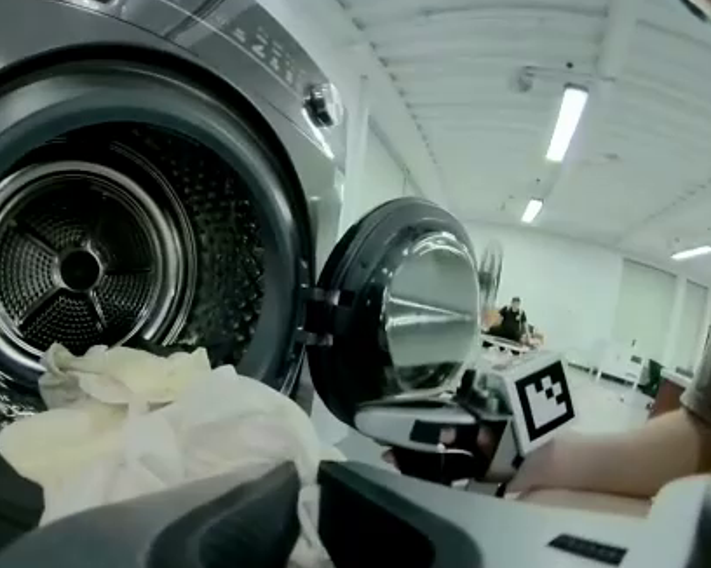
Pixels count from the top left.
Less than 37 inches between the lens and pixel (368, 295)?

Yes.

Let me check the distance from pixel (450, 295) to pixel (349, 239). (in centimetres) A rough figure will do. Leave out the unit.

25

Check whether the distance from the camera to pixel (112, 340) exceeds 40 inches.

No.

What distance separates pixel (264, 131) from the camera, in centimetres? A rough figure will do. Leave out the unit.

27

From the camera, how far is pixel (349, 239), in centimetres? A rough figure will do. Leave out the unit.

40

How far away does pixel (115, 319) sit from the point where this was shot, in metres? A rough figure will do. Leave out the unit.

0.47

